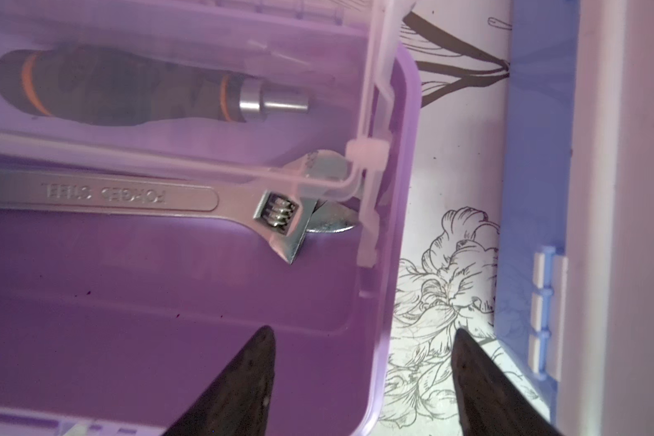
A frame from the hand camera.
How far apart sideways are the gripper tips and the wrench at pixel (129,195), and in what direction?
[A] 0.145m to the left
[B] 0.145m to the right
[A] 0.145m to the left
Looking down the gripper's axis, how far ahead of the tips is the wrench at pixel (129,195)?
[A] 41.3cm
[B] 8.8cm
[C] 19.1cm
[B] 8.8cm
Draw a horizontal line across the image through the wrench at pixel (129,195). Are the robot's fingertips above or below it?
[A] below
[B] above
[A] below
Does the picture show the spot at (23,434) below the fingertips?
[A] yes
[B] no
[A] yes
